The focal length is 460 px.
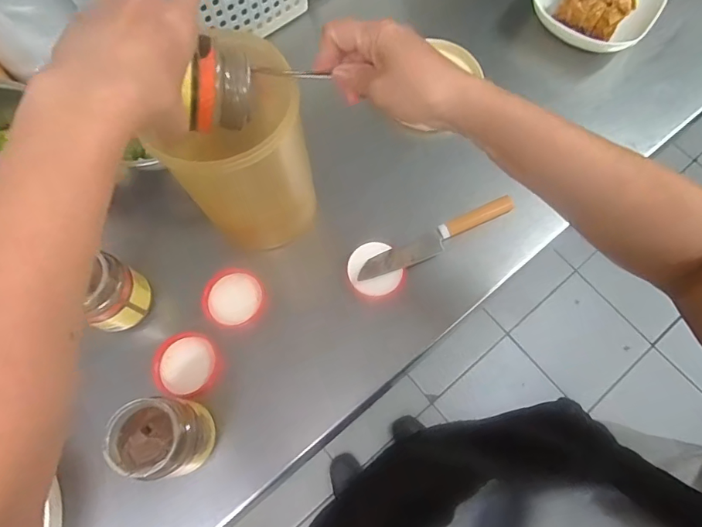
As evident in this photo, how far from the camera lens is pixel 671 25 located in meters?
0.592

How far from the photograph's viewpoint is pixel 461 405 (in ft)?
4.278

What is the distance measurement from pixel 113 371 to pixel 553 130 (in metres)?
0.558

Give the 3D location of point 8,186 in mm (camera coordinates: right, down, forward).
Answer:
(-145, -32, 204)

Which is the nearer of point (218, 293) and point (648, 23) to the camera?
point (218, 293)

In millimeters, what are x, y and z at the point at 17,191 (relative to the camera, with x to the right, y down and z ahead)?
(-140, -30, 203)

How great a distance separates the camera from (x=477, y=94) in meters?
0.302

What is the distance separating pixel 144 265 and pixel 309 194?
0.932ft

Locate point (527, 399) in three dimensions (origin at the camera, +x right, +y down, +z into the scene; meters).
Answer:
(0.511, 0.394, 1.300)

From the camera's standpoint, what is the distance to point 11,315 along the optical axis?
7.48 inches

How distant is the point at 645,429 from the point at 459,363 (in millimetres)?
535

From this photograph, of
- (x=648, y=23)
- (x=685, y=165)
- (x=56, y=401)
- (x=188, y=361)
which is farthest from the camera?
(x=685, y=165)

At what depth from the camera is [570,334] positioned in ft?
4.273

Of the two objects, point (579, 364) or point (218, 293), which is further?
point (579, 364)

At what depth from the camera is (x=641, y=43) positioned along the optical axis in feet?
1.892

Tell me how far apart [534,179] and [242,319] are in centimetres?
32.7

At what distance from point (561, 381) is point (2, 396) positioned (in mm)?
1370

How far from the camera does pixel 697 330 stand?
29.9 centimetres

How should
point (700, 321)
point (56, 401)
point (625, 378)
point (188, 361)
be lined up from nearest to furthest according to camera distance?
point (56, 401)
point (700, 321)
point (188, 361)
point (625, 378)

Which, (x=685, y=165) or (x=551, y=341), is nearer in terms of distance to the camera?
(x=551, y=341)

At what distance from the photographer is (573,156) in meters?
0.300

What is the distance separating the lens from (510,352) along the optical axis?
1332 mm

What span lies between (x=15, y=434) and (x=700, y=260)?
1.225 feet
